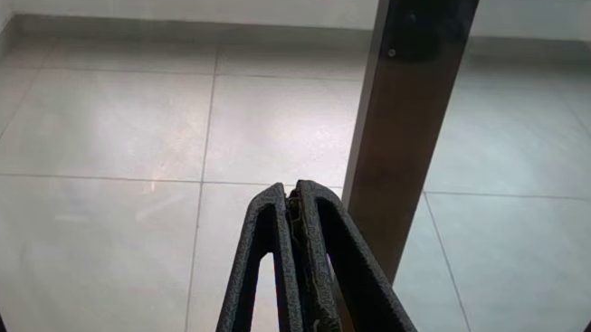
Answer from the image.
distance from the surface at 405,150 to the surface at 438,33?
0.13 meters.
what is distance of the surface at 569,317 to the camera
0.80 meters.
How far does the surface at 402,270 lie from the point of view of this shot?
0.74 meters.
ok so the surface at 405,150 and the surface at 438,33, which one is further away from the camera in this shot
The surface at 405,150.
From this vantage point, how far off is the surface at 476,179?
0.64 meters.
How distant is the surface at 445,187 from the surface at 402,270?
0.14 meters.
